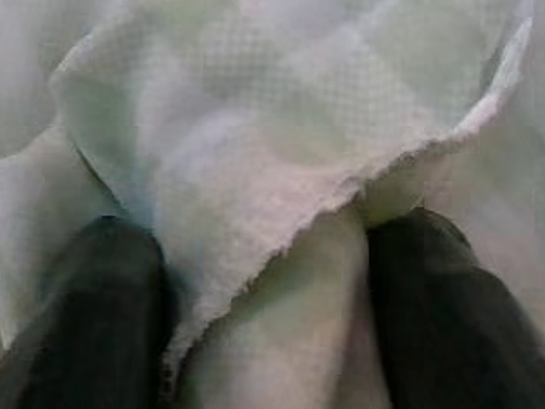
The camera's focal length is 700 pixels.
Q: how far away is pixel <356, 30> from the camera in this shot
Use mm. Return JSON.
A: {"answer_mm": 84}
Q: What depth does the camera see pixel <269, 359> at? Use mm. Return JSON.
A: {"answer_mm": 70}
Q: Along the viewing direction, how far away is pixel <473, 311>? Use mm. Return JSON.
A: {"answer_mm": 71}
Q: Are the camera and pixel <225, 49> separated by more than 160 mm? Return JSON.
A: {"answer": false}
